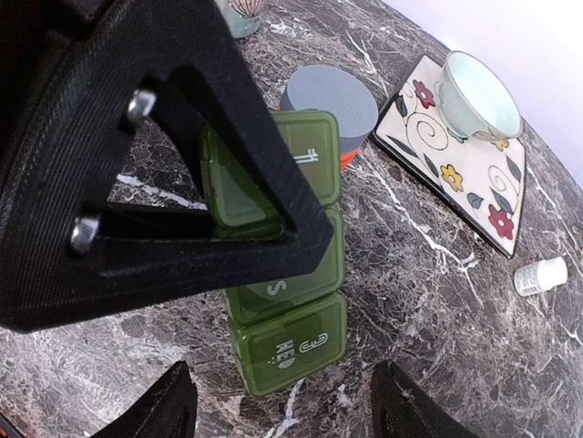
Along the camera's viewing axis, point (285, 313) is 0.09 m out.
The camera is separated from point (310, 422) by 0.19 m.
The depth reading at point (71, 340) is 0.17 m.
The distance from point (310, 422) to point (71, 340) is 0.18 m.
